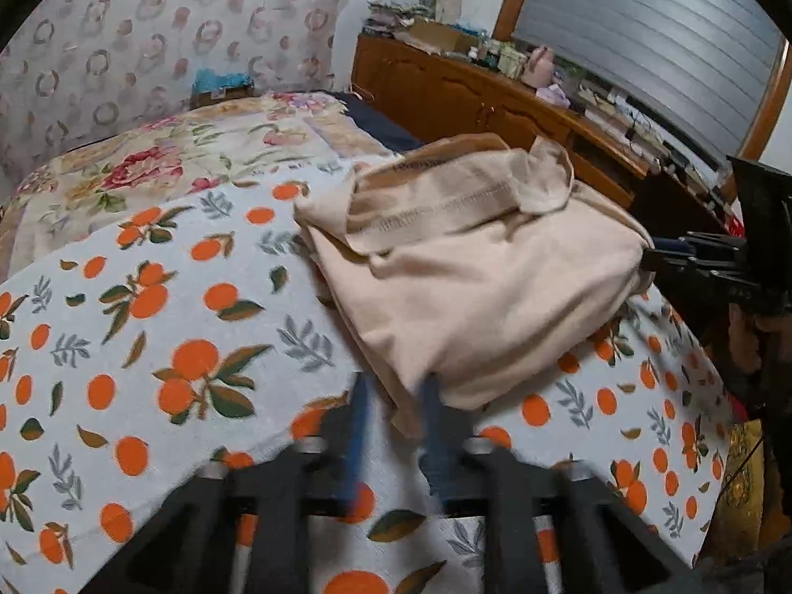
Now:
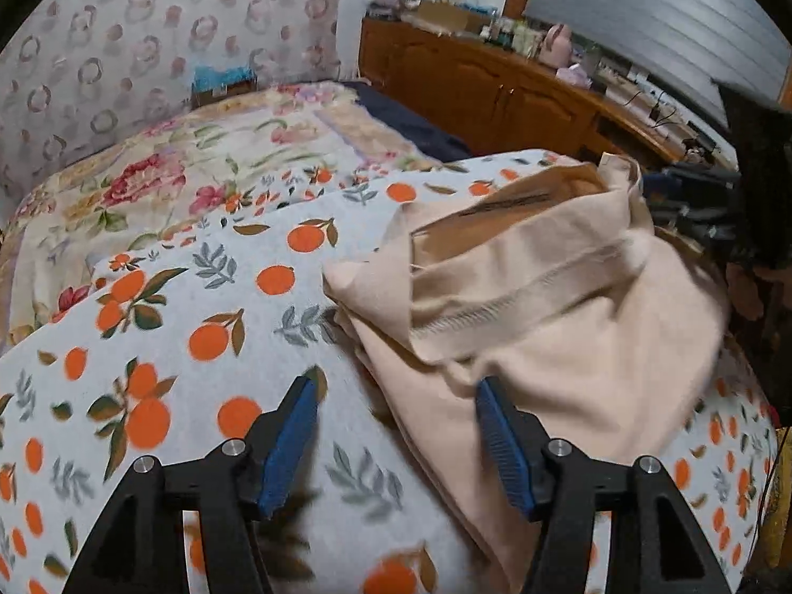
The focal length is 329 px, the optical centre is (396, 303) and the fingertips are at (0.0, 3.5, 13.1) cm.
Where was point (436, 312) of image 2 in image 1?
[365, 222]
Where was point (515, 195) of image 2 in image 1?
[435, 156]
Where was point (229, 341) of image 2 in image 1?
[221, 249]
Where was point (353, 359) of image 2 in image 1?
[309, 263]
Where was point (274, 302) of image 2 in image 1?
[257, 228]
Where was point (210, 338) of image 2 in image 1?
[207, 248]
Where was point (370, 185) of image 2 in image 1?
[338, 163]
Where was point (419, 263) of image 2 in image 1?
[358, 194]
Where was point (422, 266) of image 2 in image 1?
[360, 194]
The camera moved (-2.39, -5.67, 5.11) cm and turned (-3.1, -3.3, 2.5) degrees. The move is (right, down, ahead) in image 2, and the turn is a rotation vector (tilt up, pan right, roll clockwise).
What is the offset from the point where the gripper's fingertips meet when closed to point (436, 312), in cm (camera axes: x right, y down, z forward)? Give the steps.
Match in image 1: (365, 222)
Lens distortion: small
With the camera's turn undone = (365, 222) rotated by (3.1, 3.3, -2.5) degrees = (380, 204)
Parallax in y = 204 - 312 = -108 px
Pixels from centre = 204 - 303 = -99 px
Depth = (focal length * move down - pixels from centre * move ahead) / parallax = (329 * (-5.67) - (-99) * 5.11) / (-108) = (-1865.43 - (-505.89)) / (-108) = -1359.54 / (-108) = 12.6 cm
Right of the camera = (x - centre x) * depth / focal length = (436 - 396) * 12.6 / 329 = 1.5 cm
Down from the camera = (y - centre y) * depth / focal length = (312 - 303) * 12.6 / 329 = 0.3 cm
Offset = (right, down, depth) - fingertips = (1.5, 0.3, 12.6) - (0.0, 3.5, 13.1) = (1.5, -3.2, -0.5) cm
Between the fingers? no
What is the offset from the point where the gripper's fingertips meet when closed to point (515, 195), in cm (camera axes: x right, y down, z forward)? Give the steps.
Match in image 1: (435, 156)
Lens distortion: too large to triangulate
Depth by eye: about 13.6 cm
Right of the camera: about 5.4 cm
Down from the camera: about -4.9 cm
Offset = (right, down, depth) - fingertips = (5.4, -4.9, 13.6) - (0.0, 3.5, 13.1) = (5.4, -8.4, 0.5) cm
Between the fingers? no
